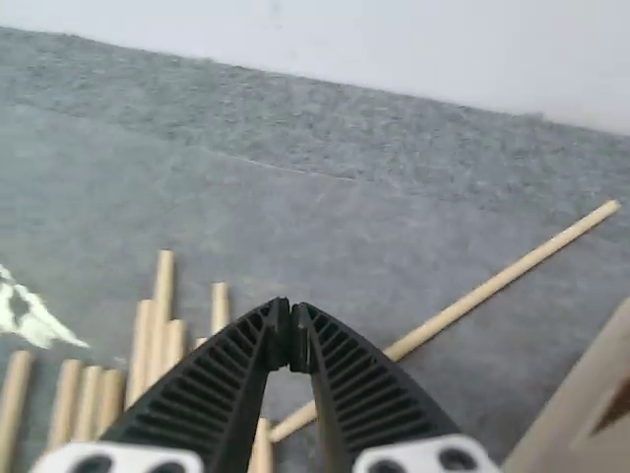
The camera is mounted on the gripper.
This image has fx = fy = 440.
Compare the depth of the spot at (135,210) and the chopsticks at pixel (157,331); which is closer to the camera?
The chopsticks at pixel (157,331)
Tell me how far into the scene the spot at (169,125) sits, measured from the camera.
0.271 metres
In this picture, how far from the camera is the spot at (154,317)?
0.183 metres
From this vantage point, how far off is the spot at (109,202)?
0.228 metres
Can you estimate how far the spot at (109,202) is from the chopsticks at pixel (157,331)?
0.087 metres
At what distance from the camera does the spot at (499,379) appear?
0.173 metres
